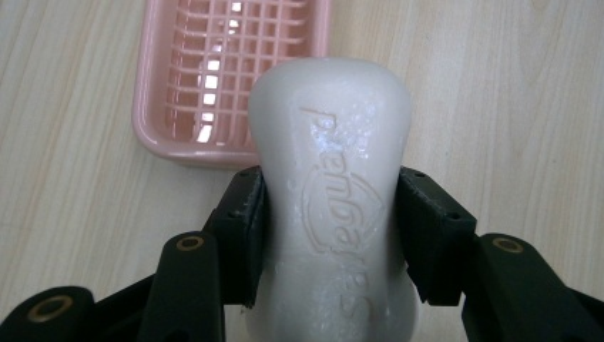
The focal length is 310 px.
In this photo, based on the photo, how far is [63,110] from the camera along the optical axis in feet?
0.565

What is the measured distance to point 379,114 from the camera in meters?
0.085

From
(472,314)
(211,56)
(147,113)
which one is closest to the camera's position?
(472,314)

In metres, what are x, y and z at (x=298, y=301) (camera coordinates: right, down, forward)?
(-0.001, 0.032, 0.077)

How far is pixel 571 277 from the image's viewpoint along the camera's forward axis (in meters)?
0.161

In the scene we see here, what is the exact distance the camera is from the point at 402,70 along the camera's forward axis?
172 mm

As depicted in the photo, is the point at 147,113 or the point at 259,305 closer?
the point at 259,305

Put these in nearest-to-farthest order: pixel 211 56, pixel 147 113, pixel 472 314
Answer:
pixel 472 314
pixel 147 113
pixel 211 56

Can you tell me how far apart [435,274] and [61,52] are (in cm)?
21.9

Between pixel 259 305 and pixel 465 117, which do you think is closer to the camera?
pixel 259 305

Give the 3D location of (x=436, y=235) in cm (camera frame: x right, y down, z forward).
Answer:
(3.1, 1.5, 7.1)

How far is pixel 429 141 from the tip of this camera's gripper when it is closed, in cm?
8.4

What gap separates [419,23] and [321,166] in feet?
0.454

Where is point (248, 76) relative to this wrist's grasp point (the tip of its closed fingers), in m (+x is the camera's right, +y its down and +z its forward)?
(-0.037, -0.057, 0.046)

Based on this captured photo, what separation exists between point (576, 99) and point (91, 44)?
27.3 centimetres

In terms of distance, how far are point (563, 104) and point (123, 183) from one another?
0.245 m

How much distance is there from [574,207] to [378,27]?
5.67 inches

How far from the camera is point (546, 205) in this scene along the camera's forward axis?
164 millimetres

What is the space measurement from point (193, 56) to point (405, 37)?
11.6 centimetres

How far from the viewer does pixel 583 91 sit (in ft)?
0.555

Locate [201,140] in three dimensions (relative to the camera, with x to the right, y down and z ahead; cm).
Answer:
(-5.0, -1.5, 15.4)

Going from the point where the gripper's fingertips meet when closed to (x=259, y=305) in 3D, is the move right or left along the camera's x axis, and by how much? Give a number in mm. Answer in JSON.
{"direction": "left", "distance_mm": 21}

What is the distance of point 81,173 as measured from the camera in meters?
0.168

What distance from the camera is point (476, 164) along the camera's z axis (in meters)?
0.166

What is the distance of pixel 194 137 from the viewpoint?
15.4cm

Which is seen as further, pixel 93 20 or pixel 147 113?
pixel 93 20

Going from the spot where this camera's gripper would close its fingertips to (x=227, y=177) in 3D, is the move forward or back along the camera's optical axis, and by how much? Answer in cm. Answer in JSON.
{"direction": "forward", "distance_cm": 5.3}
